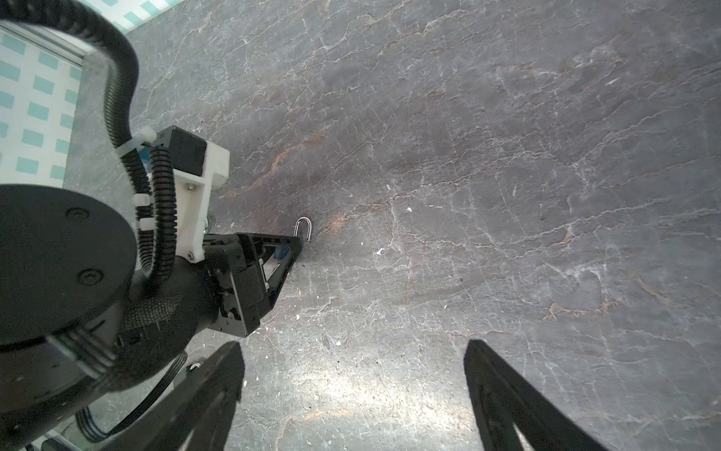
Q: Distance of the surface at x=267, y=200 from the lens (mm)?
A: 310 mm
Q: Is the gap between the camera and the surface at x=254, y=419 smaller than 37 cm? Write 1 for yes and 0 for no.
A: 1
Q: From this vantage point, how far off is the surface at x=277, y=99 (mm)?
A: 325 mm
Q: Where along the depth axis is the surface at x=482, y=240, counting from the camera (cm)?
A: 21.2 cm
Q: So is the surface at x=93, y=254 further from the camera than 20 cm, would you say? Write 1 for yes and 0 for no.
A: 0
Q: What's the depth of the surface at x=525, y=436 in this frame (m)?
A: 0.064 m
